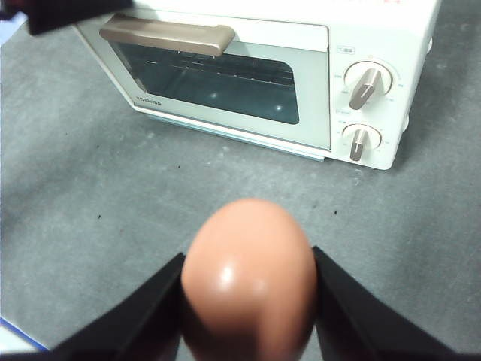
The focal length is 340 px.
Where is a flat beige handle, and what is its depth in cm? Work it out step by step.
Pixel: (169, 35)
Opposite edges: (165, 49), (168, 22)
Size in pixels = √((168 - 165)² + (49 - 22)²) = 27 px
Physical size ≈ 2.5 cm
Depth = focal length × physical size / size in pixels = 340 × 2.5 / 27 = 31.5 cm
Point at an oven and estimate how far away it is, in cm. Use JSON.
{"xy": [255, 83], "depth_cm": 47.9}
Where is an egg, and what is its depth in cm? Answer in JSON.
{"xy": [247, 280], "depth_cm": 8.7}
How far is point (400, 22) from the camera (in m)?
0.223
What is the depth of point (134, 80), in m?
0.447
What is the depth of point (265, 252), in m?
0.090
